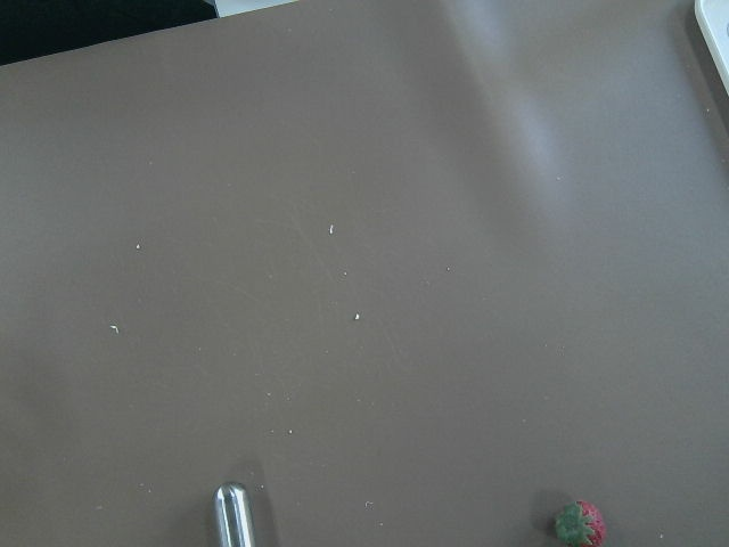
What's the distance from my viewpoint to point (408, 147)? A rough figure will do. Use a full sentence.
Answer: The distance from the camera to point (408, 147) comes out to 43 cm.
What's the distance from my viewpoint to point (350, 105)? A rough figure will do. Use a full sentence.
Answer: The distance from the camera to point (350, 105) comes out to 44 cm.
What's the distance from my viewpoint to point (396, 347)? A rough figure will do. Use a full sentence.
Answer: The distance from the camera to point (396, 347) comes out to 40 cm.
What's the distance from my viewpoint to point (703, 219)? A rough figure will do. Use a full sentence.
Answer: The distance from the camera to point (703, 219) comes out to 44 cm.
What's the distance from my viewpoint to point (300, 516)? A rough figure will do. Use a full sentence.
Answer: The distance from the camera to point (300, 516) comes out to 37 cm.
What's the distance from my viewpoint to point (25, 415)? A rough figure will do. Use a full sentence.
Answer: The distance from the camera to point (25, 415) comes out to 37 cm.
Compute the depth of point (404, 434) in camera coordinates. A rough figure will do. Use a full sentence.
Answer: The photo places point (404, 434) at a depth of 39 cm.
